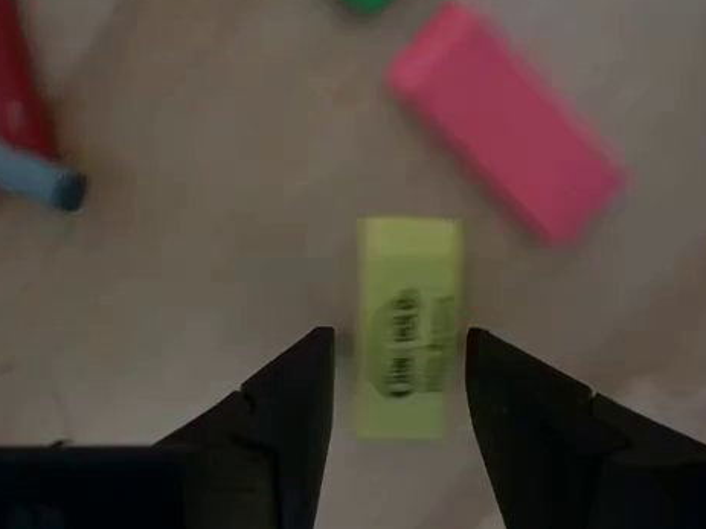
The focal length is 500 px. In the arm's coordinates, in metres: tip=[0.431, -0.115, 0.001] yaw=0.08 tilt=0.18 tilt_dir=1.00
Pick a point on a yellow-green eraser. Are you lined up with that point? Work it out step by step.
Yellow-green eraser: at (406, 325)
Spot straight below the gripper: (403, 350)
Gap right in the picture ≈ 0.000 m
Gap up in the picture ≈ 0.006 m
Picture right, in the arm's axes = (cos(yaw), sin(yaw)) = (cos(0.08), sin(0.08)) = (0.997, 0.080)
Picture up, in the arm's axes = (-sin(yaw), cos(yaw)) = (-0.080, 0.997)
Move = gap right × picture right + gap up × picture up = 0.000 × (0.997, 0.080) + 0.006 × (-0.080, 0.997) = (0.000, 0.006) m
Goal = tip + move = (0.431, -0.115) + (0.000, 0.006) = (0.431, -0.109) m
Distance to move = √(0.000² + 0.006²) = 0.006 m
Lined up (within 0.02 m)? 0.006 < 0.02, so yes
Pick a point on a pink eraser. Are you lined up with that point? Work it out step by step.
Pink eraser: at (507, 122)
Spot straight below the gripper: (403, 350)
Gap right in the picture ≈ 0.019 m
Gap up in the picture ≈ 0.050 m
Picture right, in the arm's axes = (cos(yaw), sin(yaw)) = (cos(0.08), sin(0.08)) = (0.997, 0.080)
Picture up, in the arm's axes = (-sin(yaw), cos(yaw)) = (-0.080, 0.997)
Move = gap right × picture right + gap up × picture up = 0.019 × (0.997, 0.080) + 0.050 × (-0.080, 0.997) = (0.015, 0.051) m
Goal = tip + move = (0.431, -0.115) + (0.015, 0.051) = (0.446, -0.064) m
Distance to move = √(0.015² + 0.051²) = 0.053 m
Lined up (within 0.02 m)? 0.053 ≥ 0.02, so no
